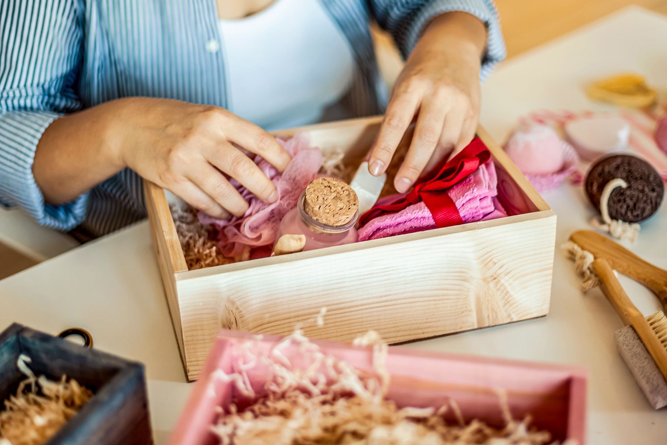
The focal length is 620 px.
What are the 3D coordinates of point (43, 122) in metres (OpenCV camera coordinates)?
(-0.37, -0.13, 0.78)

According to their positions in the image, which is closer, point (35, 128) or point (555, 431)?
point (555, 431)

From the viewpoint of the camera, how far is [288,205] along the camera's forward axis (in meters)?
0.70

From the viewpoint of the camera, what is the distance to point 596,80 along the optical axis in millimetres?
1080

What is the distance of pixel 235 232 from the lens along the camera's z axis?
2.27 ft

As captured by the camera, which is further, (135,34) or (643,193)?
(135,34)

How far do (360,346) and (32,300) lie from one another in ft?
1.51

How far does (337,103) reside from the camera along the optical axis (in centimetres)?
114

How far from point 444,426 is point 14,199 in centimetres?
67

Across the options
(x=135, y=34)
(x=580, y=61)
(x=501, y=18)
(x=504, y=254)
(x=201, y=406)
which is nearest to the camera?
(x=201, y=406)

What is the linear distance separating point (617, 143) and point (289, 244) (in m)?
0.57

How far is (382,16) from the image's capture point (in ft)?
3.57

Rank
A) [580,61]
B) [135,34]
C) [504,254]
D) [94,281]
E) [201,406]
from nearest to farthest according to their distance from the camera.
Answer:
[201,406]
[504,254]
[94,281]
[135,34]
[580,61]

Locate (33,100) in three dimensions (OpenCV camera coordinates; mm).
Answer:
(-398, -161, 820)

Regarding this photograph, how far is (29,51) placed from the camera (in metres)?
0.80

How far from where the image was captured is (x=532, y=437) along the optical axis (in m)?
0.39

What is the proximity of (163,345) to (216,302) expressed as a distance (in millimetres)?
133

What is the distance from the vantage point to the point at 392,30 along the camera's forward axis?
1.10m

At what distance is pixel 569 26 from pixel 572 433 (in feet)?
7.96

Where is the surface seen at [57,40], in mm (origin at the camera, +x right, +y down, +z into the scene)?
(-365, -241, 818)

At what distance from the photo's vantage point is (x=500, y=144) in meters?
0.93

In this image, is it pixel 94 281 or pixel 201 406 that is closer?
pixel 201 406

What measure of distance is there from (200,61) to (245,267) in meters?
0.49
